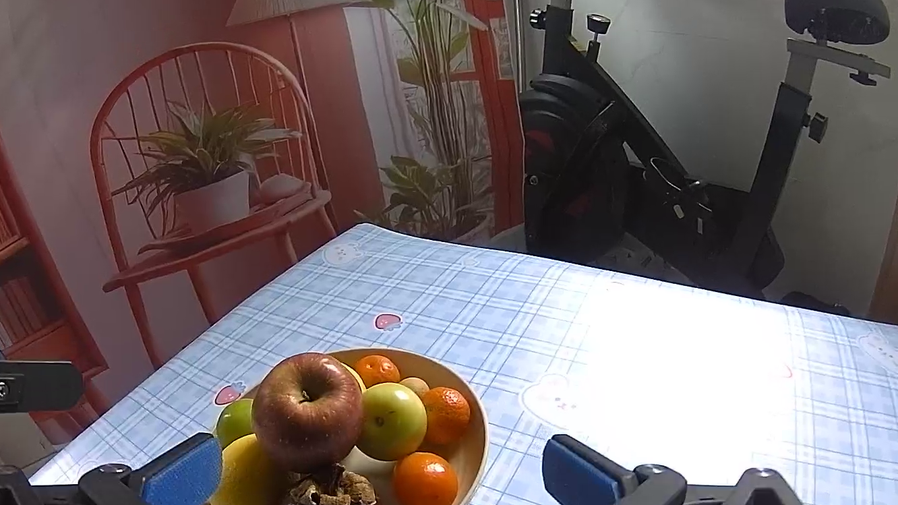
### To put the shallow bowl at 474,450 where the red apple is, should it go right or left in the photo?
left

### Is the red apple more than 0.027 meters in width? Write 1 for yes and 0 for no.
1

